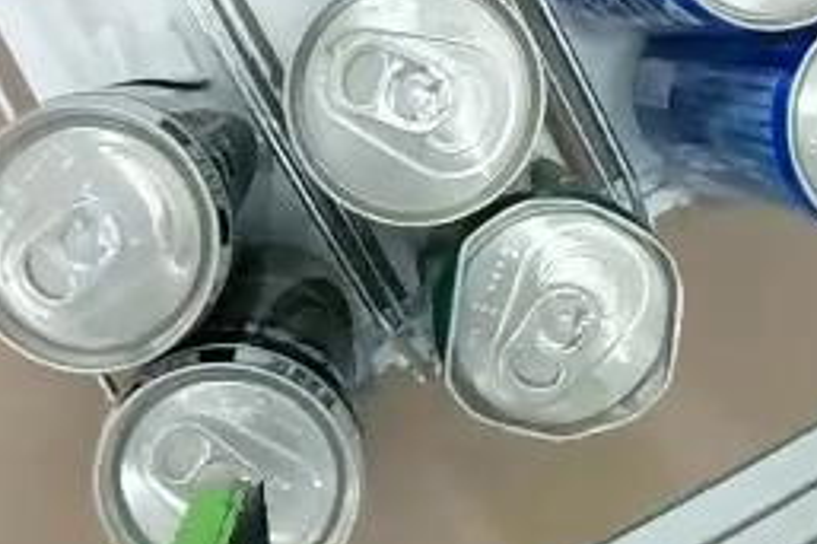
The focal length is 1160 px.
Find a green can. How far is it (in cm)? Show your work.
Pixel: (548, 291)
Edges: (452, 390), (656, 238)
Span in the image = sqrt((656 - 452)**2 + (390 - 238)**2) = 254 px
Actual span ~ 5.1 cm
Distance = focal length * actual span / span in the image = 1160 * 5.1 / 254 = 23.3 cm
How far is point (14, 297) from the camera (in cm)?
22.0
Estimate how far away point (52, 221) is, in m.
0.218
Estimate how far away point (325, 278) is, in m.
0.356
